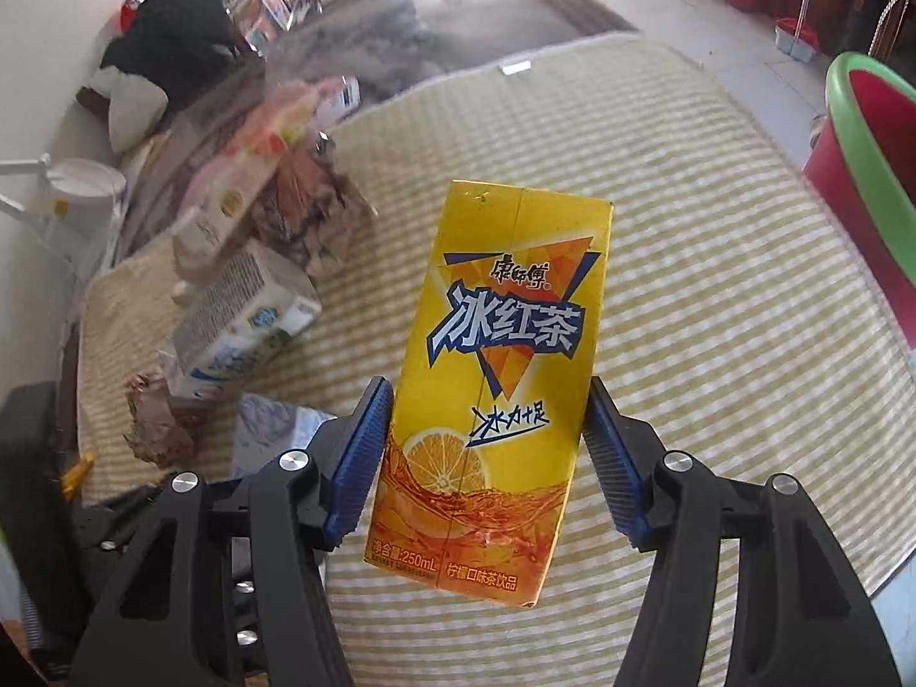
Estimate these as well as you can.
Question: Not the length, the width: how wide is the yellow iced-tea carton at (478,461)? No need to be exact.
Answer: 5 cm

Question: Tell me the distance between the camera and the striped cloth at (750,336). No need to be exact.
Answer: 17 cm

